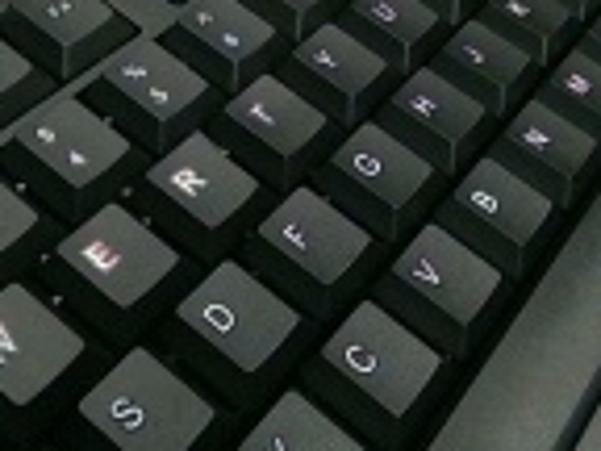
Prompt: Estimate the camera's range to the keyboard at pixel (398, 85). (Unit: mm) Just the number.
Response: 170

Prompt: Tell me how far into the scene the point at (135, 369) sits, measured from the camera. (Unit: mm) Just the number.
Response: 125

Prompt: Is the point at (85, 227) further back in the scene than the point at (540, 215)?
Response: No

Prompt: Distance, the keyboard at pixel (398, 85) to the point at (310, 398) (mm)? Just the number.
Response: 67

